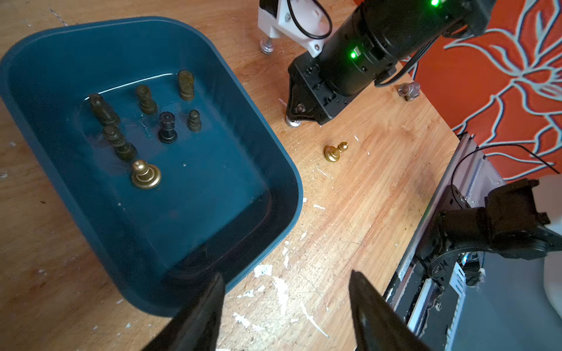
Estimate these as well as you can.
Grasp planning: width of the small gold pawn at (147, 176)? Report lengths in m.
0.029 m.
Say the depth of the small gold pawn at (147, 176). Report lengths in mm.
193 mm.
